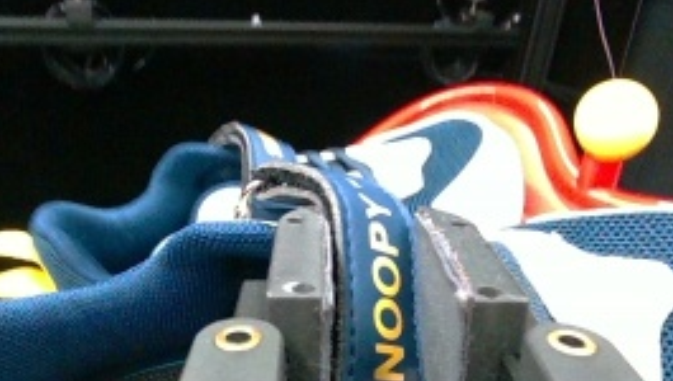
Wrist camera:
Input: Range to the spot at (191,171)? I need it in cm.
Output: 24.2 cm or so.
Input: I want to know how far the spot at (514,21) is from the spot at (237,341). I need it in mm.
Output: Best guess: 1380 mm.
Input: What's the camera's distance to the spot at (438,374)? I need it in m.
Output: Close to 0.090 m.
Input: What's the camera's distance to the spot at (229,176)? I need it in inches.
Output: Approximately 9.5 in.
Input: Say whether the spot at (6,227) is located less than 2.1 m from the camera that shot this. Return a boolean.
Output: true
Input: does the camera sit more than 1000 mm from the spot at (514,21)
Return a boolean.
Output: true
